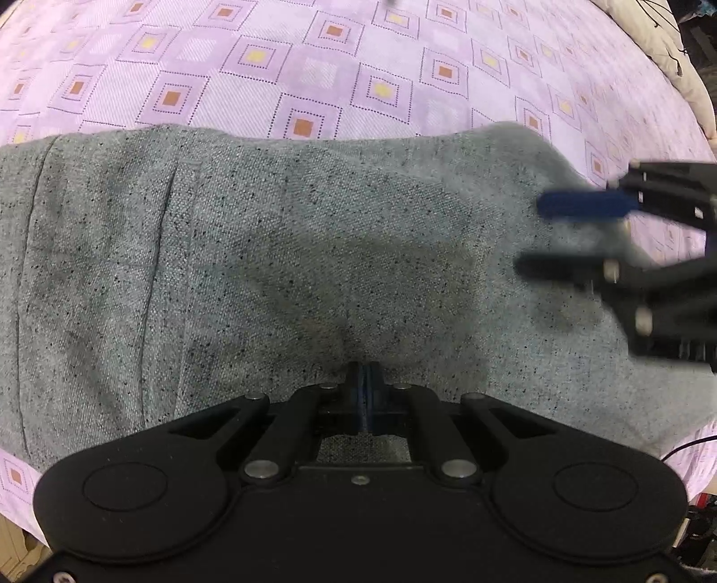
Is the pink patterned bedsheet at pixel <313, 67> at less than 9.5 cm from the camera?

Nope

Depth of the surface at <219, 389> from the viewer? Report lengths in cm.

Approx. 15.5 cm

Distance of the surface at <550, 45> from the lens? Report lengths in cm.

Approx. 30.7 cm

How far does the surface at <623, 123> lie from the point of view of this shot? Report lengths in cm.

Approx. 33.3 cm

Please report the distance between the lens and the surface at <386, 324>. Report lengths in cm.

Approx. 18.0 cm

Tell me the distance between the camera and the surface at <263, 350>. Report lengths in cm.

Approx. 16.3 cm

